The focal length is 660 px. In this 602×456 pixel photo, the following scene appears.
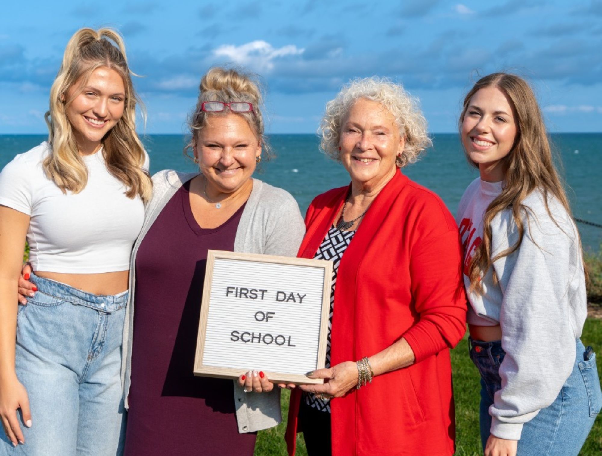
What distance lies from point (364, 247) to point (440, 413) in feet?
2.94

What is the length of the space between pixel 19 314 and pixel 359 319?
1.70m

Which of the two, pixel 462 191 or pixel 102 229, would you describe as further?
pixel 462 191

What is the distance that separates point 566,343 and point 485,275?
0.46m

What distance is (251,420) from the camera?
3320 millimetres

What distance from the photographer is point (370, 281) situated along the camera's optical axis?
3197 millimetres

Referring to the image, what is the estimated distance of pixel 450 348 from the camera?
10.4 feet

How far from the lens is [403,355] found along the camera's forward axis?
3.12 metres

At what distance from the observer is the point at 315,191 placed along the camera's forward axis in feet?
147

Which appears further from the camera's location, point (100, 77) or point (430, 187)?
point (430, 187)

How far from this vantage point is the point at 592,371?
10.4 feet

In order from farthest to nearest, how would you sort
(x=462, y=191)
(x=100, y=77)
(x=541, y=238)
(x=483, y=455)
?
1. (x=462, y=191)
2. (x=483, y=455)
3. (x=100, y=77)
4. (x=541, y=238)

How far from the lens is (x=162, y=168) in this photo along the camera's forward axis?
61.1 meters

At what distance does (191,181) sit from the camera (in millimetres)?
3732

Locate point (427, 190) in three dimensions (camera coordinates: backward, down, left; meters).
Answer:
(-3.41, -0.19, -0.65)

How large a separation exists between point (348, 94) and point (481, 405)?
182cm

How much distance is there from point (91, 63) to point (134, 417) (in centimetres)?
183

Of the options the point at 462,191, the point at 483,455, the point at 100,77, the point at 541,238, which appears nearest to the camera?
the point at 541,238

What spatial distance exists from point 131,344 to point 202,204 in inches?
32.6

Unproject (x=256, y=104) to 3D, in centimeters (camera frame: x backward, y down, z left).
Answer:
(-350, -65, 24)

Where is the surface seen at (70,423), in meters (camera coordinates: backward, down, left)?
(-3.33, 0.99, 1.16)

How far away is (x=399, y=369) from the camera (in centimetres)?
318

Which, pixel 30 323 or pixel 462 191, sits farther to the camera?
pixel 462 191
